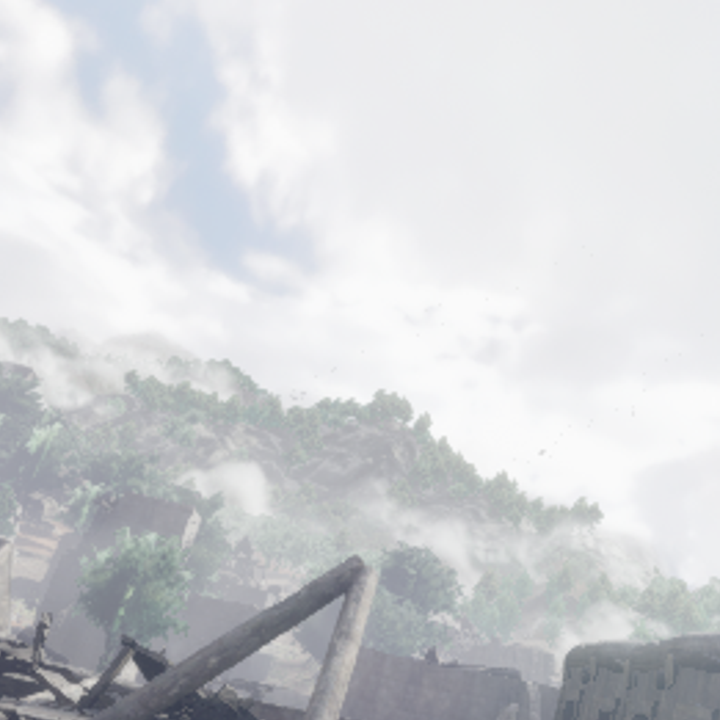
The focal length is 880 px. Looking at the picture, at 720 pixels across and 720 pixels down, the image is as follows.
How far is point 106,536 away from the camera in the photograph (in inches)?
2263

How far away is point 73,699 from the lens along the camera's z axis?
18.0 meters

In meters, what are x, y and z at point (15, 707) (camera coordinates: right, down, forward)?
(-4.66, 4.83, 14.99)

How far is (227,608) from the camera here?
57.8 metres

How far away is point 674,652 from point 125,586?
39591mm

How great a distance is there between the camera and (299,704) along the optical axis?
7067cm

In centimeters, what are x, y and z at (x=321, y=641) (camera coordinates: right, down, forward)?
(-153, 1854, 6540)

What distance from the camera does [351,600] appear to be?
49.7 feet

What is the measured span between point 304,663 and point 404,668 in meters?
36.0

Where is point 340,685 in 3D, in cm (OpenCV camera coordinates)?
(-4, 441, 1346)

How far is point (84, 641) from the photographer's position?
183 ft

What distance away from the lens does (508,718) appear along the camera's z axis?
103 ft

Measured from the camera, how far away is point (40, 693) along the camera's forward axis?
660 inches

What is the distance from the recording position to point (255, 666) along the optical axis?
7077 centimetres
